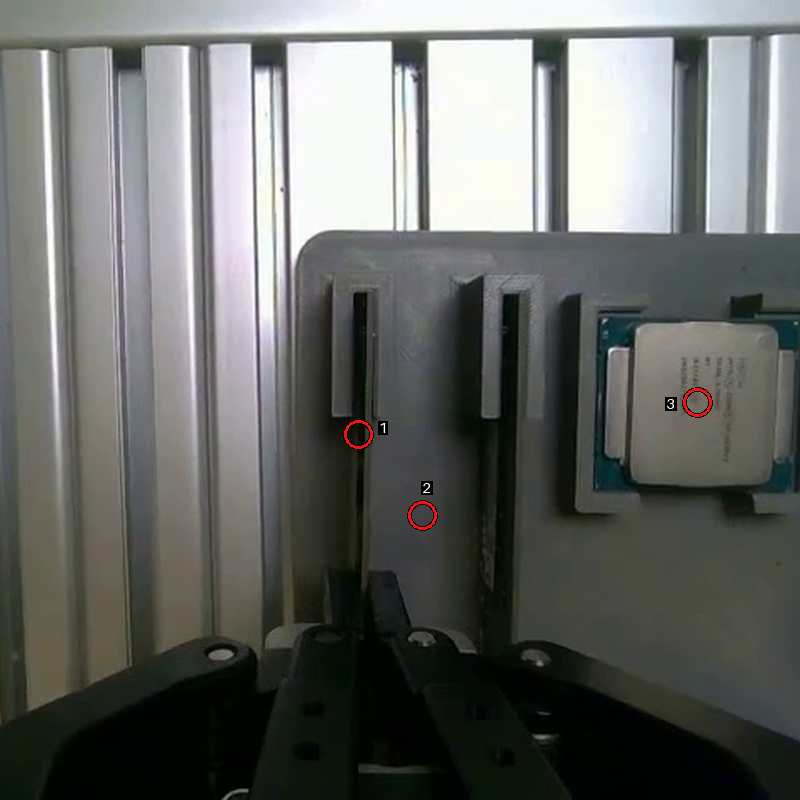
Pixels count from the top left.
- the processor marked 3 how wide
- 5.2 cm.
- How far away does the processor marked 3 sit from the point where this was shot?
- 16.7 cm.
